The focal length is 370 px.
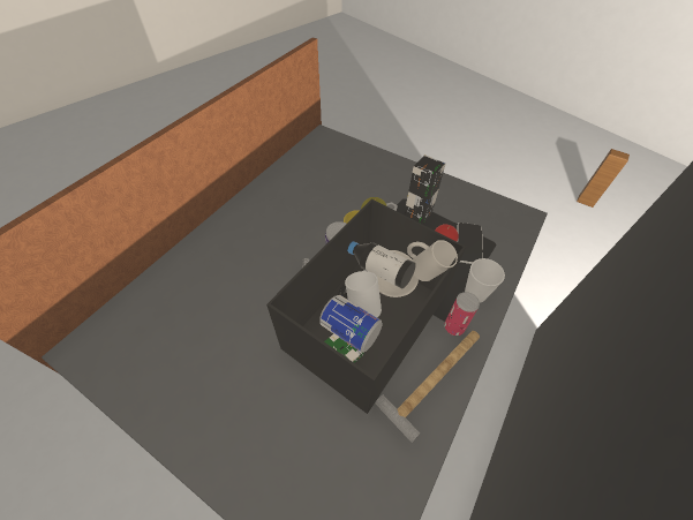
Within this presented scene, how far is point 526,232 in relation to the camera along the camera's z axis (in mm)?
1161

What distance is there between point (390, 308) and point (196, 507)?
3.202 ft

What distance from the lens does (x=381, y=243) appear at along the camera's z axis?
1.02 m

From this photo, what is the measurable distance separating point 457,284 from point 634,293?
0.41m

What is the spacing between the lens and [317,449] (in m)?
0.79

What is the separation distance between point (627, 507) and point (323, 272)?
672mm

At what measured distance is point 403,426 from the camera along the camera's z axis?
2.601 ft

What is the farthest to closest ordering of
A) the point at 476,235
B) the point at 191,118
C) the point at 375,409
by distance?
1. the point at 476,235
2. the point at 191,118
3. the point at 375,409

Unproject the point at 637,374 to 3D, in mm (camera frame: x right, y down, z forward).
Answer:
(542, 213, 686)

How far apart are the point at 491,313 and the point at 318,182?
0.71 m

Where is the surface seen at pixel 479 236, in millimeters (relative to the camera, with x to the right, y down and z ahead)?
(410, -71, 1136)

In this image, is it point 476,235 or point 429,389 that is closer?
point 429,389

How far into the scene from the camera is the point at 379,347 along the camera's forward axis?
92.1 cm

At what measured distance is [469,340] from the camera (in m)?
0.91

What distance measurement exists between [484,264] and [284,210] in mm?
641

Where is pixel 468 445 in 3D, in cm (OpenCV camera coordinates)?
(45.4, 68.9, 137.4)

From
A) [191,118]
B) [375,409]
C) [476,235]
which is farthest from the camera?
[476,235]

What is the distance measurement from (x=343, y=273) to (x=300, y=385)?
30.9cm

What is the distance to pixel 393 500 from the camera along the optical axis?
733 mm

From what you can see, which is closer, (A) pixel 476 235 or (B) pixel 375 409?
(B) pixel 375 409

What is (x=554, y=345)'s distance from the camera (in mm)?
1278

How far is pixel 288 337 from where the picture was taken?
0.81 m
